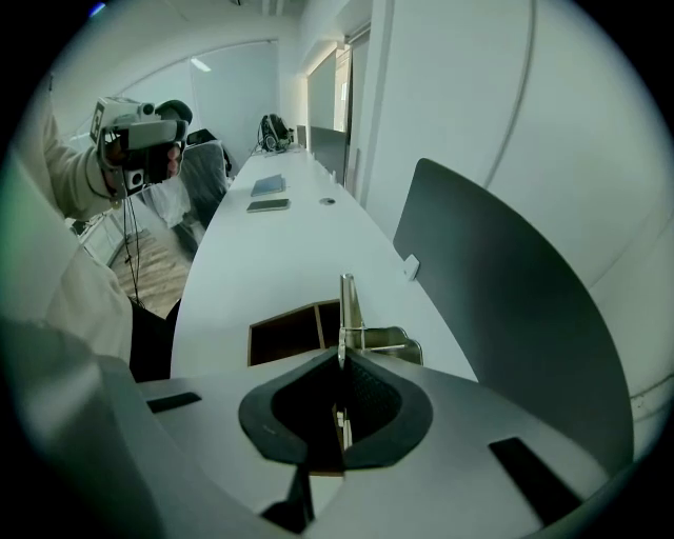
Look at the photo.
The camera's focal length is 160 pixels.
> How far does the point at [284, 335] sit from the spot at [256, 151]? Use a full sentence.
The spot at [256, 151] and the point at [284, 335] sit about 1.95 meters from each other.
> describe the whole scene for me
It's a white-walled room with a long white table running away from the camera and a dark grey panel along its right side. A brown compartment box and a shiny metal item sit close to the black gripper fingers, with a couple of flat rectangular items and a dark bag further down the table. Someone in a light top stands on the left holding a white and grey device with cables hanging from it.
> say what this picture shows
A fisheye view from a gripper over a long white table with a brown divided box and a metal wire item near the jaws, while a person on the left holds another handheld device.
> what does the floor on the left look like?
light wood grain
